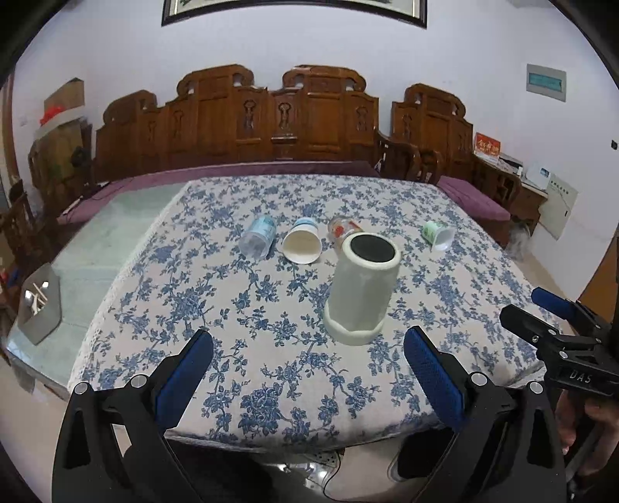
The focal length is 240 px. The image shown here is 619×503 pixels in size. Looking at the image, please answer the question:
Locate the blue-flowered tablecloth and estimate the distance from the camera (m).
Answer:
(217, 310), 0.346 m

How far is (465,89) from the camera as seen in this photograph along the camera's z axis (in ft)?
3.68

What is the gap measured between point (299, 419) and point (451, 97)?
1970mm

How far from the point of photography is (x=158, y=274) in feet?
1.30

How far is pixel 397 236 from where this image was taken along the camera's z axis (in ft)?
1.76

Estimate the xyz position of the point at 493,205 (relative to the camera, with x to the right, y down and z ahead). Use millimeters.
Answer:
(1080, -340, 1058)

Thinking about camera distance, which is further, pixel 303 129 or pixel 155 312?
pixel 303 129

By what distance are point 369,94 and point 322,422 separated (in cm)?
167.7

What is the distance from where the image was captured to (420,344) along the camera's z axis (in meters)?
0.10

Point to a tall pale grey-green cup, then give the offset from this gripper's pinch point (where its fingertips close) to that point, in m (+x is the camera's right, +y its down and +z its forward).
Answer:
(362,294), offset (0.059, 0.000, 0.128)

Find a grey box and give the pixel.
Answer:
(41, 306)

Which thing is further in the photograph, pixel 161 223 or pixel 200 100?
pixel 200 100

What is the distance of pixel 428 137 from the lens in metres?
1.34

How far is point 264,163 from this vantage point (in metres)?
1.32

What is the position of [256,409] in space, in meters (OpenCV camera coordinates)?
(-0.061, 0.170, 0.235)

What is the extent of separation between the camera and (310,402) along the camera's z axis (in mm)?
246

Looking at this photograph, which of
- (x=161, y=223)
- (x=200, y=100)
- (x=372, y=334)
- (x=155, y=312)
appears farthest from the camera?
(x=200, y=100)

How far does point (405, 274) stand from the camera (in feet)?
1.42

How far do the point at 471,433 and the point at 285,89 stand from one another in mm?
1613

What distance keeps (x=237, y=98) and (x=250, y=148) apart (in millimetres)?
359
